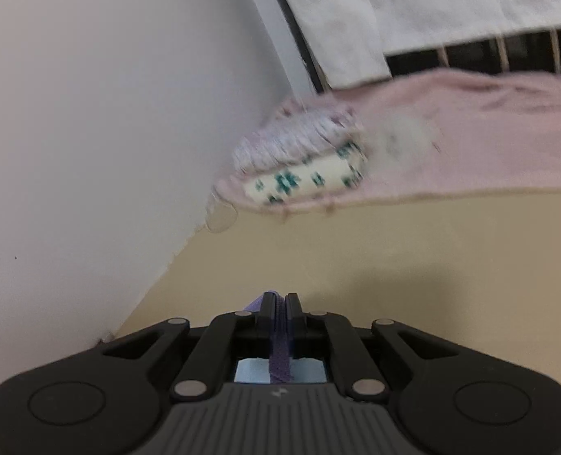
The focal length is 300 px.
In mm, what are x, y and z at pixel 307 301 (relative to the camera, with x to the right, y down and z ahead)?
(25, 70, 282)

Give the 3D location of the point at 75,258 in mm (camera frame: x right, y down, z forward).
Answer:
(-256, 39, 317)

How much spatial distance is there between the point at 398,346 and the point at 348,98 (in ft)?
1.892

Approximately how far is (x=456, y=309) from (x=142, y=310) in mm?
357

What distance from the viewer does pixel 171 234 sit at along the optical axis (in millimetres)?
452

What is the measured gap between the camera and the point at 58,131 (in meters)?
0.290

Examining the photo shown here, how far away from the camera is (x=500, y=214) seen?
0.264 metres

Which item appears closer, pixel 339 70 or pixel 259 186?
pixel 259 186

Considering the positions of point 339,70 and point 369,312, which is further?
point 339,70

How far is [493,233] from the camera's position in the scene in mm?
251

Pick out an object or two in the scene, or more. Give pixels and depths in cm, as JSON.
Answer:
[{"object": "pink blanket", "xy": [486, 134], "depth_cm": 34.8}, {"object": "bare tan mattress", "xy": [445, 260], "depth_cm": 25.4}, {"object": "white cloth", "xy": [425, 3], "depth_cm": 37.5}]

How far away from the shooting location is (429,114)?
42.3cm

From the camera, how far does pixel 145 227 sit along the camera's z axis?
41.1cm

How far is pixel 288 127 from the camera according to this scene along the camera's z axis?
380mm

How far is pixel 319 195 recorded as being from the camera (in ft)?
1.276

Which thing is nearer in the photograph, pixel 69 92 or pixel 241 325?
pixel 241 325

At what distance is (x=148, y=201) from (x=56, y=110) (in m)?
0.192

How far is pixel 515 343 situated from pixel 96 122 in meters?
0.508
